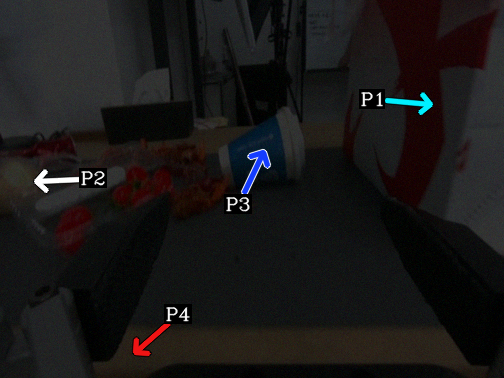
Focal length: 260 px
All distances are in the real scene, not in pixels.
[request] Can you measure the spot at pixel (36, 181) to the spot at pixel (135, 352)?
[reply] 33.6 centimeters
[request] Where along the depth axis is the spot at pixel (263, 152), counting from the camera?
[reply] 38.0 centimeters
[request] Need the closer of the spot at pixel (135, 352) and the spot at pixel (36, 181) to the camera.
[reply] the spot at pixel (135, 352)
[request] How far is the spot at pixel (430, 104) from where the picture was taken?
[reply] 24.1 centimeters
